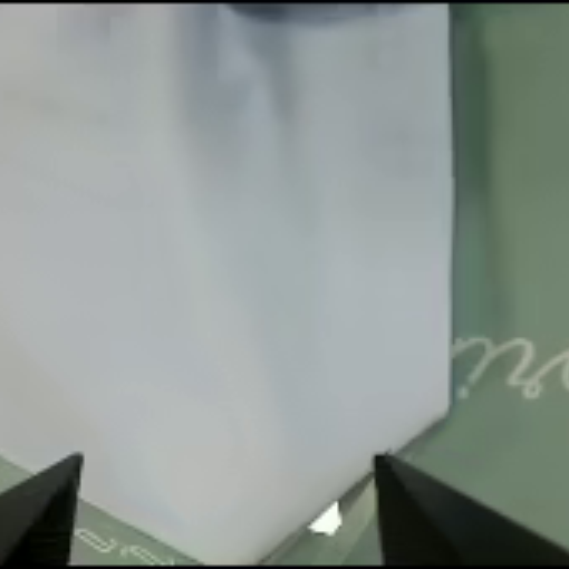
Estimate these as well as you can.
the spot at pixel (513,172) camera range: 8.3 inches.
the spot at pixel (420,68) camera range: 8.4 inches.
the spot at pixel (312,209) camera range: 9.5 inches.
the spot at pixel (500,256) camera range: 8.6 inches.
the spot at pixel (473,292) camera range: 8.8 inches.
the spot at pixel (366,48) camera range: 8.7 inches.
